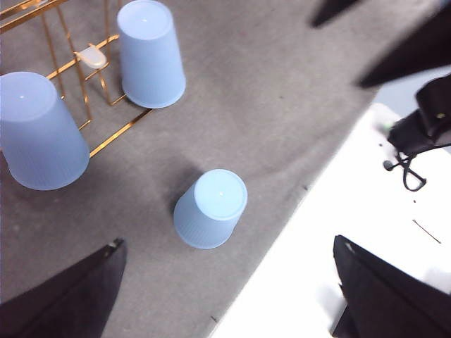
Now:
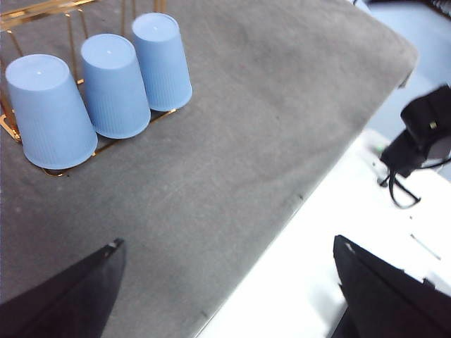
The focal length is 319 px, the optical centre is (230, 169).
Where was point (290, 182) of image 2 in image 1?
[295, 172]
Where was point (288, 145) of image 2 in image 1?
[293, 129]
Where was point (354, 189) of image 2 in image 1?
[359, 176]
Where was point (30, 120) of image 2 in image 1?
[15, 149]
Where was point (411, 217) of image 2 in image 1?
[415, 201]
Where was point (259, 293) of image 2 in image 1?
[265, 293]
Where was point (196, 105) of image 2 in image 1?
[193, 89]
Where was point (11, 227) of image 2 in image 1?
[13, 246]
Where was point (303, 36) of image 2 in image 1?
out of view
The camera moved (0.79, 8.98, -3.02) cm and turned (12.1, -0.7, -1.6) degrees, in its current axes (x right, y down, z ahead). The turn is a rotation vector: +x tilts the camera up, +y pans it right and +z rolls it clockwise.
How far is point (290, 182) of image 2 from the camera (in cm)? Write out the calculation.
In image 1: (295, 172)
Lens distortion: small
Corrected for the turn = (295, 172) rotated by (-12.1, 0.7, 1.6) degrees = (300, 243)
Shift in y = 243 - 182 = 61 px
Pixels from centre = 243 - 169 = 74 px
Depth = (focal length · move down - pixels from centre · move ahead) / shift = (319 · 8.98 - 74 · (-3.02)) / 61 = (2864.62 - (-223.48)) / 61 = 3088.1 / 61 = 50.6 cm
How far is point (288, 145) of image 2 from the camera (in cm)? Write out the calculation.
In image 1: (293, 129)
Lens distortion: small
Corrected for the turn = (293, 129) rotated by (-12.1, 0.7, 1.6) degrees = (297, 198)
Shift in y = 198 - 145 = 53 px
Pixels from centre = 198 - 169 = 29 px
Depth = (focal length · move down - pixels from centre · move ahead) / shift = (319 · 8.98 - 29 · (-3.02)) / 53 = (2864.62 - (-87.58)) / 53 = 2952.2 / 53 = 55.7 cm
